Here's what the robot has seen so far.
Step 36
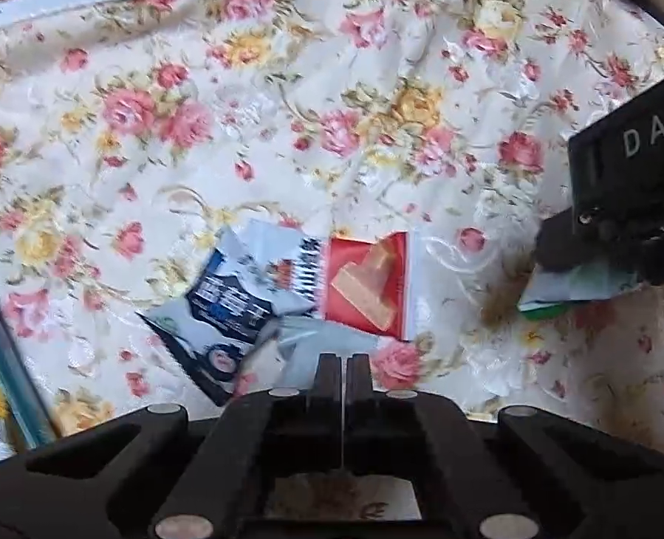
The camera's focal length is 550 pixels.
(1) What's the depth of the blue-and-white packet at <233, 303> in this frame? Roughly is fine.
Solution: Approx. 8 in
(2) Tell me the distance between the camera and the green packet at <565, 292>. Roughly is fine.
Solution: Approx. 7 in
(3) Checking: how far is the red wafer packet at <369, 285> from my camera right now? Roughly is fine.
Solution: Approx. 9 in
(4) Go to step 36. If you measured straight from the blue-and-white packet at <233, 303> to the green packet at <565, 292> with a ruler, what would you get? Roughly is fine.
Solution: Approx. 5 in
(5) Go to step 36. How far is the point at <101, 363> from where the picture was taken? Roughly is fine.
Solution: Approx. 9 in
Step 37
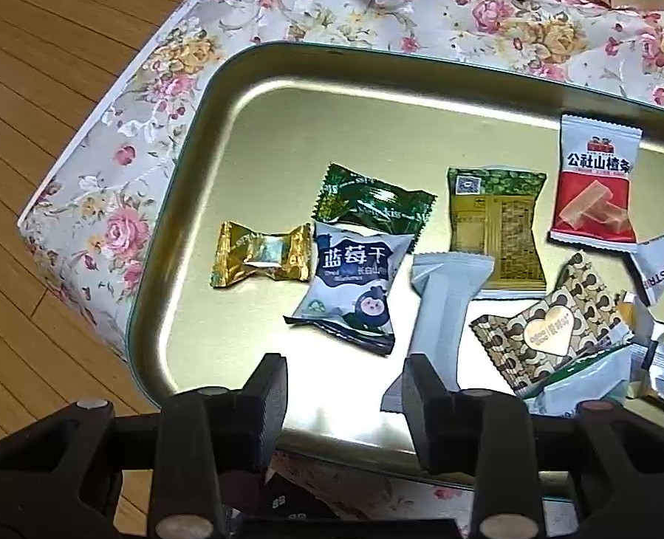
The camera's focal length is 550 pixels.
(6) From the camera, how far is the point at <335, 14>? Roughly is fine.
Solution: Approx. 12 in
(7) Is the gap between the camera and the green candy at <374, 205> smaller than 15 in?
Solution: Yes
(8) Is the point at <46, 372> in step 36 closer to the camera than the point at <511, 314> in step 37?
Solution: Yes
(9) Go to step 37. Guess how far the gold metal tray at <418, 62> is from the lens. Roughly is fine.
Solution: Approx. 11 in
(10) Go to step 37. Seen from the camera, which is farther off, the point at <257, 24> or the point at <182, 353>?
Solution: The point at <257, 24>
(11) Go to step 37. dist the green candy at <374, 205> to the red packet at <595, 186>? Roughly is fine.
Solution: Approx. 5 in
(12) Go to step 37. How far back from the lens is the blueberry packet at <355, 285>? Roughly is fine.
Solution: Approx. 10 in
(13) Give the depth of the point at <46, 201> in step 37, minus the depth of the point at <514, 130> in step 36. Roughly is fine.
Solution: 2 in
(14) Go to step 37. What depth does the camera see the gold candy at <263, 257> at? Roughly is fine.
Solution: Approx. 11 in
